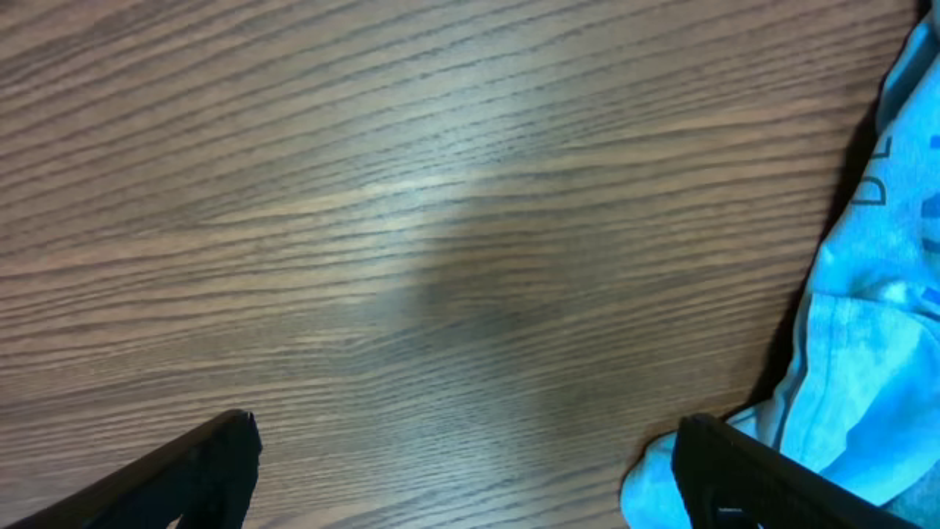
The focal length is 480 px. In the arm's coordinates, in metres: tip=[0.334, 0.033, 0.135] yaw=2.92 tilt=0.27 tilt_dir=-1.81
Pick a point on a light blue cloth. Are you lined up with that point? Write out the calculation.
Light blue cloth: at (849, 416)
Going straight down, the gripper lands at: (465, 286)
Gap right in the picture ≈ 0.170 m
Gap up in the picture ≈ -0.049 m
Picture right, in the arm's axes = (cos(yaw), sin(yaw)) = (cos(2.92), sin(2.92)) = (-0.976, 0.220)
Picture up, in the arm's axes = (-sin(yaw), cos(yaw)) = (-0.220, -0.976)
Move = gap right × picture right + gap up × picture up = 0.170 × (-0.976, 0.220) + (-0.049) × (-0.220, -0.976) = (-0.155, 0.085) m
Target = tip + move = (0.334, 0.033) + (-0.155, 0.085) = (0.179, 0.118) m
Length of the move = √((-0.155)² + 0.085²) = 0.177 m
Lined up (within 0.02 m)? 0.177 ≥ 0.02, so no
